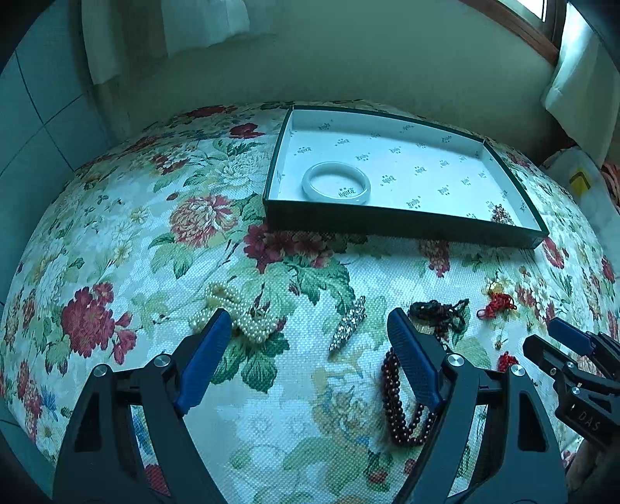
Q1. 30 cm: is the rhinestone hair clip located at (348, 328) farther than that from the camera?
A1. No

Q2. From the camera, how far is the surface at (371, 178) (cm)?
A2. Approx. 25.5 cm

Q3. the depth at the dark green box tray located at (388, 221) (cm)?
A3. Approx. 19.0 cm

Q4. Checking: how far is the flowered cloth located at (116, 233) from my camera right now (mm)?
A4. Approx. 201 mm

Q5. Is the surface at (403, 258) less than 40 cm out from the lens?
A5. Yes

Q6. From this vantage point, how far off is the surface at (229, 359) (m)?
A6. Approx. 0.142 m

